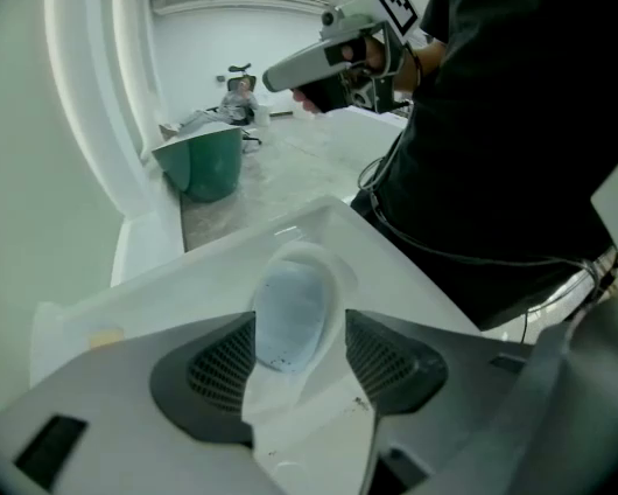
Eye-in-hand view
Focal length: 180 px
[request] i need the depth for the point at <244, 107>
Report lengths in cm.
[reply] approx. 192.1 centimeters
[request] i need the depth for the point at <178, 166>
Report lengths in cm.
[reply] approx. 95.9 centimeters
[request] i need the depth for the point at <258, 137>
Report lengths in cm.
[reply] approx. 228.3 centimeters
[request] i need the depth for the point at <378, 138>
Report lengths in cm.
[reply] approx. 152.8 centimeters
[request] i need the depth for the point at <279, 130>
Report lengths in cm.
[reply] approx. 248.9 centimeters
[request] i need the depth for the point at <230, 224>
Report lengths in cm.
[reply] approx. 129.9 centimeters
